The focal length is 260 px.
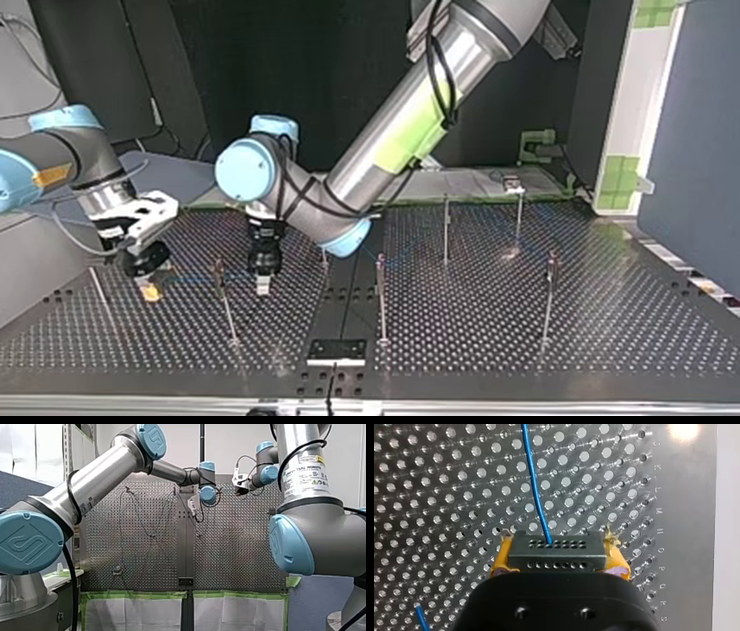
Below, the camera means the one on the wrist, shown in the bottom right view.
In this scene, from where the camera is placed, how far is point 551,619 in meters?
0.070

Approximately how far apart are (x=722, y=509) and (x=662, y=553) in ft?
0.222

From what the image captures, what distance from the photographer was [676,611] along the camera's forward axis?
10.82 inches

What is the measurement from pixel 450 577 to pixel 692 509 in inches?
10.31

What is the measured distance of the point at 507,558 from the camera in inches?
4.82

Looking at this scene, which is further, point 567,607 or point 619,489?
point 619,489

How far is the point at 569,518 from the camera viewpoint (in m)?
0.256

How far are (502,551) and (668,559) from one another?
0.191 meters

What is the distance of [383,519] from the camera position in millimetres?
280

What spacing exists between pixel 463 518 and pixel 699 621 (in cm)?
27.2

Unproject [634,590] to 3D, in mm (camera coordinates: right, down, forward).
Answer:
(26, 20, 84)

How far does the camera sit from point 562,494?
24.9 centimetres

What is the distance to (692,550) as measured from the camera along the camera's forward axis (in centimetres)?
25.2

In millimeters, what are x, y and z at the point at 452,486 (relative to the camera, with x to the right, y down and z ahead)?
(-104, -44, 260)

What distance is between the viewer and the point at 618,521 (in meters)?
0.251

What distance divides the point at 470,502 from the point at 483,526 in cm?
2.7

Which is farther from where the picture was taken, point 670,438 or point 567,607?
point 670,438

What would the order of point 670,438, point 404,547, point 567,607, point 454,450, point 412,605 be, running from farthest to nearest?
point 412,605 > point 404,547 > point 454,450 > point 670,438 > point 567,607

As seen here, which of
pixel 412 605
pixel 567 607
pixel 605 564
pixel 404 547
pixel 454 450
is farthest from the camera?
pixel 412 605

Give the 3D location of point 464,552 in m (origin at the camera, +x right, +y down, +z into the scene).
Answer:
(-0.100, 0.024, 0.284)

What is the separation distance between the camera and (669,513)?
9.58 inches

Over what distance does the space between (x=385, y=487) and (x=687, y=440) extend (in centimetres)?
29.4
